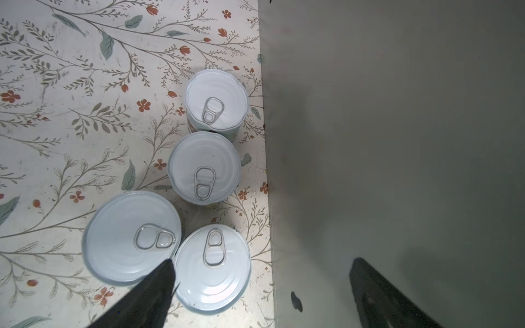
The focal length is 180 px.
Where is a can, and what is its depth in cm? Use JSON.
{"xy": [216, 97], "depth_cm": 21.9}
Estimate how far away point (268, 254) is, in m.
0.256
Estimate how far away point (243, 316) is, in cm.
22.9
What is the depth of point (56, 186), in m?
0.200
